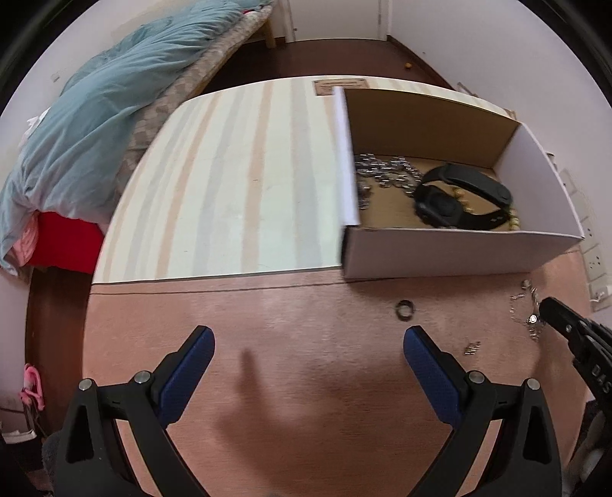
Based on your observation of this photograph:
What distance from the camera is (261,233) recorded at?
0.175 meters

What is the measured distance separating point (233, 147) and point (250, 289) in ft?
0.511

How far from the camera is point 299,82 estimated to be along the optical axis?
0.266 meters

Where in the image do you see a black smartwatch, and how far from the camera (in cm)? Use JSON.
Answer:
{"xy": [459, 197], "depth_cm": 16.6}

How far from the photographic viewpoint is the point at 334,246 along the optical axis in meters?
0.166

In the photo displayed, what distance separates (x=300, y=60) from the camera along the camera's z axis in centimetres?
121.3

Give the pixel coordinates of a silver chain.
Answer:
[386,172]

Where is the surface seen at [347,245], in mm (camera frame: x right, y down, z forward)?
(18, -7, 106)

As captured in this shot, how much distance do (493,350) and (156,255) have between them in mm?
286

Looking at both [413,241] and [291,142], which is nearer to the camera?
[413,241]

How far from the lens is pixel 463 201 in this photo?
0.534 ft

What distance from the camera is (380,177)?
182 mm

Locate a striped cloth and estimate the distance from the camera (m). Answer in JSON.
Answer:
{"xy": [237, 184], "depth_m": 0.198}

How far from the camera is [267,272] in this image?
0.163 meters

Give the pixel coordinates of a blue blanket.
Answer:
(96, 114)

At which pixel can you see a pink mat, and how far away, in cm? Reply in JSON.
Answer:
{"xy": [287, 382], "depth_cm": 13.4}

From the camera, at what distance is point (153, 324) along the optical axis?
0.155 m

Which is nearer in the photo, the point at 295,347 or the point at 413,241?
the point at 413,241

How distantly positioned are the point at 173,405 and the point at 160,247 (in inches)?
6.23

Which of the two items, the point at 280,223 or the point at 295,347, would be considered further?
the point at 280,223

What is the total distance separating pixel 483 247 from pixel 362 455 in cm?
14.5

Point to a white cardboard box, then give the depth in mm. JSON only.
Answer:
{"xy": [440, 252], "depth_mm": 108}

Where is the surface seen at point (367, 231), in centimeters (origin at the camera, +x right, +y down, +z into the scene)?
(2.4, -1.1, 9.1)
